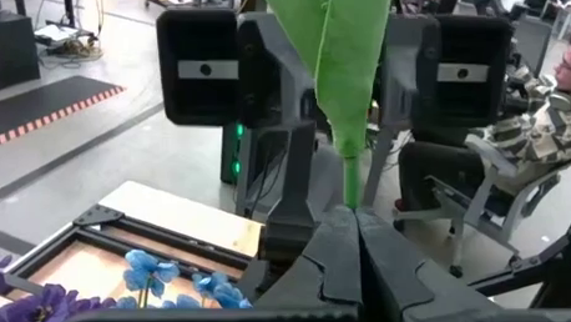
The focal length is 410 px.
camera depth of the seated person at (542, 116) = 1.5 metres
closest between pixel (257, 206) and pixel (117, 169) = pixel (257, 206)
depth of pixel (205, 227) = 0.8 metres
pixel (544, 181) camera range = 1.7 metres
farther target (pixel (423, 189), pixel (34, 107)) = pixel (34, 107)
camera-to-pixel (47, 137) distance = 2.7 metres
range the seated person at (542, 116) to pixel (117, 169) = 2.2 metres
